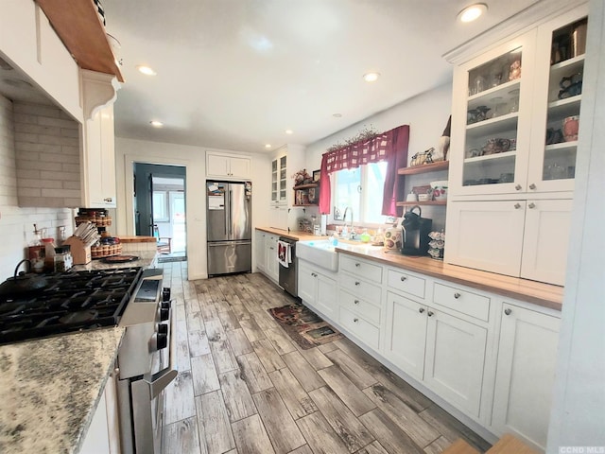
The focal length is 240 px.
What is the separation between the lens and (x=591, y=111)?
2.01ft

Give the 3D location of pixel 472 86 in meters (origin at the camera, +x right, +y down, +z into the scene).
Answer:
(1.17, -0.97, 1.67)

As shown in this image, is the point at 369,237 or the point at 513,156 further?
the point at 369,237

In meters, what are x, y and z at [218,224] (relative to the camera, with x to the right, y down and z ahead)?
(-1.52, -0.04, 4.41)

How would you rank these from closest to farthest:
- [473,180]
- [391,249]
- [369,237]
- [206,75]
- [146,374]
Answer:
[146,374] → [473,180] → [206,75] → [391,249] → [369,237]

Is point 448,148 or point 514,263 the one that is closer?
point 514,263

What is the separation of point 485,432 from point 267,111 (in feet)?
10.1

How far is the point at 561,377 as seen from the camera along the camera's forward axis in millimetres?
657

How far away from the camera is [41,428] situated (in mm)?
432

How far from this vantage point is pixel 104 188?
5.63 ft

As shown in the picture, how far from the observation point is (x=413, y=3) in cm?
125

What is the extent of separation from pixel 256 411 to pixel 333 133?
3.25 metres

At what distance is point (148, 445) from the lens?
0.89 meters

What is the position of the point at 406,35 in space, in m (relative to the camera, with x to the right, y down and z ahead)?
(0.64, -1.17, 1.48)

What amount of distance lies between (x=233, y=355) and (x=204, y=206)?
9.52ft

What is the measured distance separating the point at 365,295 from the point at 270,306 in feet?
4.87

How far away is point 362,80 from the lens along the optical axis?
200cm

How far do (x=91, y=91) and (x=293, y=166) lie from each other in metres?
2.94

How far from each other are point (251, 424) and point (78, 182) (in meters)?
1.77

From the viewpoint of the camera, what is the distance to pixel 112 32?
150 centimetres

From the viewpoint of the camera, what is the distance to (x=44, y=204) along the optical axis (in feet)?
4.44

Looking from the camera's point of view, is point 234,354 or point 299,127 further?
point 299,127

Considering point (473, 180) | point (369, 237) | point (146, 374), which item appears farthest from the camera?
point (369, 237)
